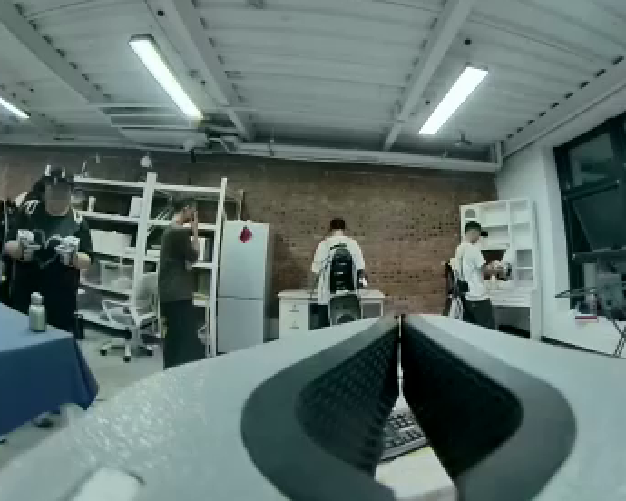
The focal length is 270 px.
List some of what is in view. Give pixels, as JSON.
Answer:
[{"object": "keyboard", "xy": [401, 429]}]

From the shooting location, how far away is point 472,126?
2838 mm

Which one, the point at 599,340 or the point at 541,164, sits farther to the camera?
the point at 541,164

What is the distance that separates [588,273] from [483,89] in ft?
8.57

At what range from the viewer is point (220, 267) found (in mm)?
3267

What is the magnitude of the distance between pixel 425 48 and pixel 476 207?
2.36 m

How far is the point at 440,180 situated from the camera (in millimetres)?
3707

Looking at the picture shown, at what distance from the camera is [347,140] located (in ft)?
12.61

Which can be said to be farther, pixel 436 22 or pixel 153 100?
pixel 153 100

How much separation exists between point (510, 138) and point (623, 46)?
2.08 meters

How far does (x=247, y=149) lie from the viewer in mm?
3584

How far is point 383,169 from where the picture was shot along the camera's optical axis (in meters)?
3.77

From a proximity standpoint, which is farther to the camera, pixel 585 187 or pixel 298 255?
pixel 298 255

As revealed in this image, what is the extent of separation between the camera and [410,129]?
124.55 inches

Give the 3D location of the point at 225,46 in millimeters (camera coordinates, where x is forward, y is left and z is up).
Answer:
(2040, 885, 1699)

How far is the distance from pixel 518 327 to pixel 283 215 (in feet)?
11.82

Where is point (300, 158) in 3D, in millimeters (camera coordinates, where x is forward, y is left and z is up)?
(3655, 210, 1224)

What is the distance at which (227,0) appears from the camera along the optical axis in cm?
151.9
